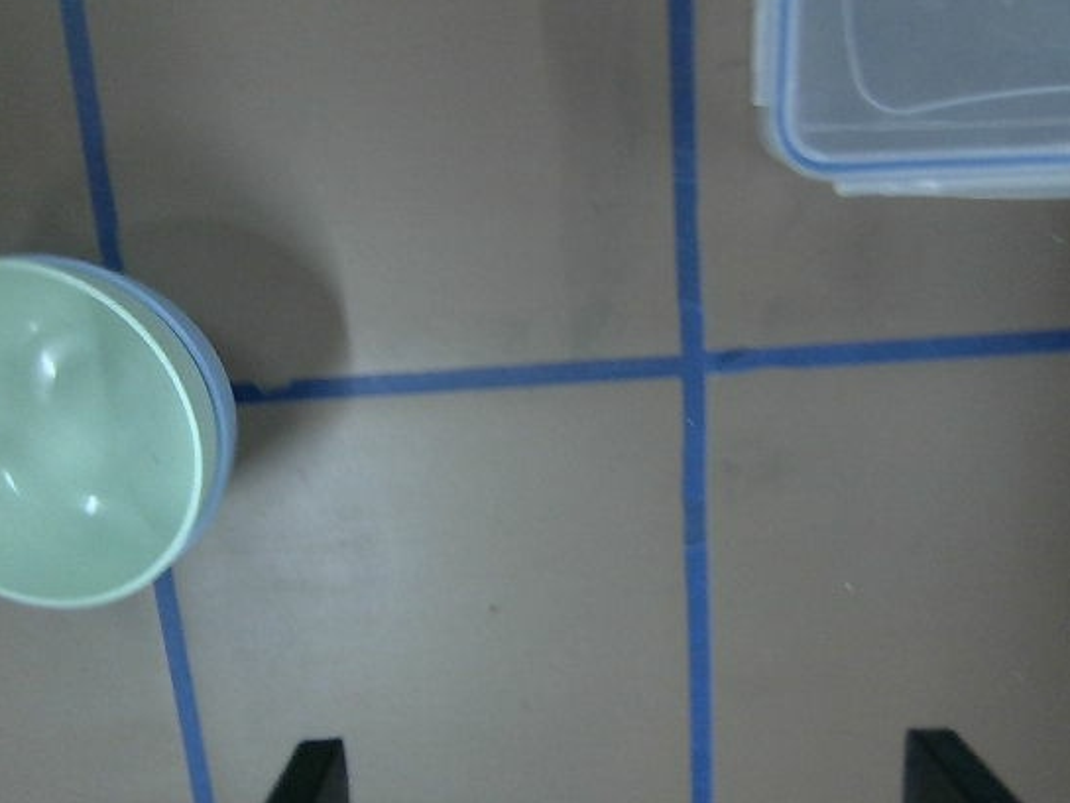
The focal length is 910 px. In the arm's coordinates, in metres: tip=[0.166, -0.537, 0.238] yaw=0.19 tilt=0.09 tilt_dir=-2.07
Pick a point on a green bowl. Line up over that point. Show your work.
Green bowl: at (65, 404)
Spot straight below the gripper: (612, 456)
Gap right in the image ≈ -0.238 m
Gap up in the image ≈ 0.030 m
Image right, in the arm's axes = (cos(yaw), sin(yaw)) = (cos(0.19), sin(0.19)) = (0.982, 0.189)
Image up, in the arm's axes = (-sin(yaw), cos(yaw)) = (-0.189, 0.982)
Move = gap right × image right + gap up × image up = -0.238 × (0.982, 0.189) + 0.030 × (-0.189, 0.982) = (-0.239, -0.016) m
New position = tip + move = (0.166, -0.537) + (-0.239, -0.016) = (-0.073, -0.553) m
Length of the move = √((-0.239)² + (-0.016)²) = 0.240 m
Lined up before the move (within 0.02 m)? 0.240 ≥ 0.02, so no
